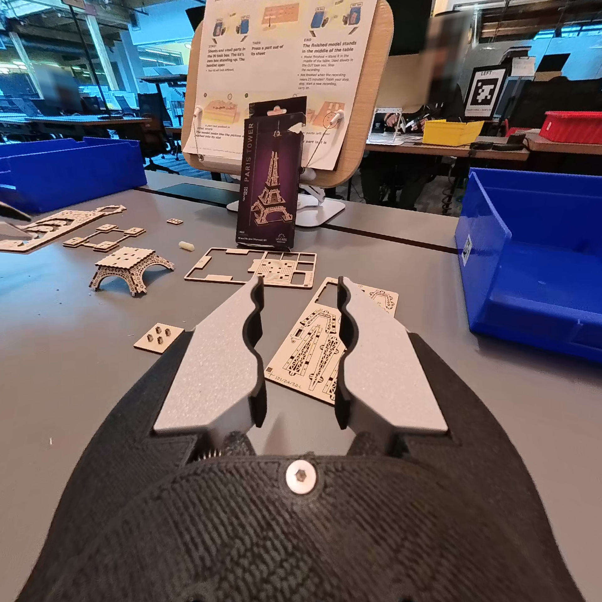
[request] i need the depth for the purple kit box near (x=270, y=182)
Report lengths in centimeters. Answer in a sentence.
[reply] From where the picture was taken, the purple kit box near (x=270, y=182) is about 36.6 cm away.
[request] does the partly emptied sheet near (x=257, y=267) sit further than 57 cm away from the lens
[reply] no
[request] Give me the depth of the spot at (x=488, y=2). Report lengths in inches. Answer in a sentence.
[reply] The distance from the camera to the spot at (x=488, y=2) is 172.8 in.
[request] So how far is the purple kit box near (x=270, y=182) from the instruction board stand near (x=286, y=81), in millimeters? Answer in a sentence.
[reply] Taking depth into account, the purple kit box near (x=270, y=182) and the instruction board stand near (x=286, y=81) are 157 mm apart.
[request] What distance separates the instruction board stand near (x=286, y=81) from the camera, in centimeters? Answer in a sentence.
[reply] From the lens, the instruction board stand near (x=286, y=81) is about 37.6 cm away.
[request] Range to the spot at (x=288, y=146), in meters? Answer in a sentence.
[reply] Relative to the camera, the spot at (x=288, y=146) sits at a depth of 0.351 m.
